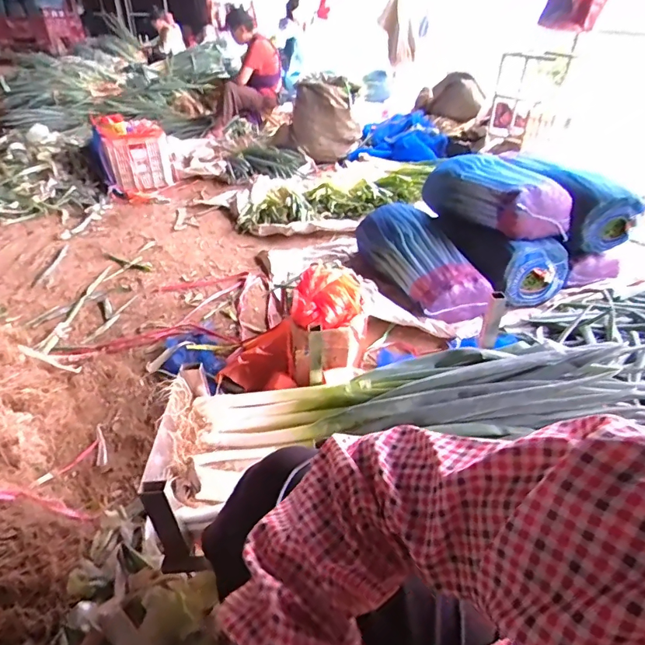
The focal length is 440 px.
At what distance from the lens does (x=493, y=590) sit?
0.229m

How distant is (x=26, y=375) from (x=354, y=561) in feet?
4.127

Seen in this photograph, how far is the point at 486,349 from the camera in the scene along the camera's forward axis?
0.868 m

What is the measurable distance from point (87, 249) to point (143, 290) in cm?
53.9

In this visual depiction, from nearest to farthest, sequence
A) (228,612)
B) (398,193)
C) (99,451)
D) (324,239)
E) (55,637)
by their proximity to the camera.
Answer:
(228,612)
(55,637)
(99,451)
(324,239)
(398,193)

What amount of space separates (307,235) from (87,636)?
1.736 metres

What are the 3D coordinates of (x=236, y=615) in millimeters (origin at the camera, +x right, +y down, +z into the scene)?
(-57, 196, 292)

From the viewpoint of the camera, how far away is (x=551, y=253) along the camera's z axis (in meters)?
1.712

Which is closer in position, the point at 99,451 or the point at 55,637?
the point at 55,637

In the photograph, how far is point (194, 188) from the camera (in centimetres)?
270.8

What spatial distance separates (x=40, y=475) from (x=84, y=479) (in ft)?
0.312

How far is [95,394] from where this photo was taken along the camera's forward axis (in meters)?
1.267

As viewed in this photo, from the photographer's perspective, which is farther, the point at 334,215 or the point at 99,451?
the point at 334,215

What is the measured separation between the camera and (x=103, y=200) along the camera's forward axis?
253.8 cm

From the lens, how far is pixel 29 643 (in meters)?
0.730

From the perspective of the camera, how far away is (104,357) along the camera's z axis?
1.374 m

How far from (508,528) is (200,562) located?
2.128 ft

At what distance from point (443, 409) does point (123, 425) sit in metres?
0.852

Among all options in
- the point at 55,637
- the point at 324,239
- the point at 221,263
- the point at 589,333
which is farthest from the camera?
the point at 324,239

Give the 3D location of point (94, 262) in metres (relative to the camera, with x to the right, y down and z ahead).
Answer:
(-1.018, -0.269, 1.949)

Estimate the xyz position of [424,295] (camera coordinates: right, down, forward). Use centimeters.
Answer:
(36.8, -9.6, 157.0)

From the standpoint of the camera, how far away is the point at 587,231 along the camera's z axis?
5.788 ft

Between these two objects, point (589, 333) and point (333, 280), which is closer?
point (333, 280)
